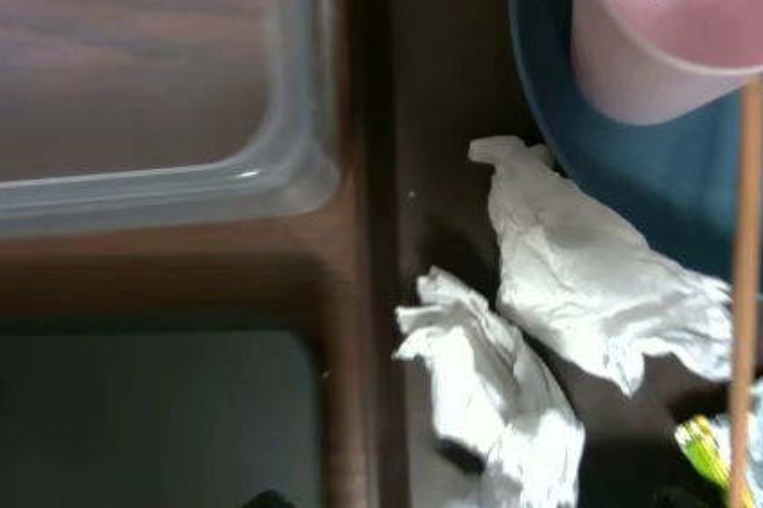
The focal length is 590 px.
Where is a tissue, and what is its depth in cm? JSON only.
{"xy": [611, 304], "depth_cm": 20.8}
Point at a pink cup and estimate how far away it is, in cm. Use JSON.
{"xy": [670, 45], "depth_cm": 15.3}
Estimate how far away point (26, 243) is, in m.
0.237
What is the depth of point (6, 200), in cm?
14.4
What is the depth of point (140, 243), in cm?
23.7
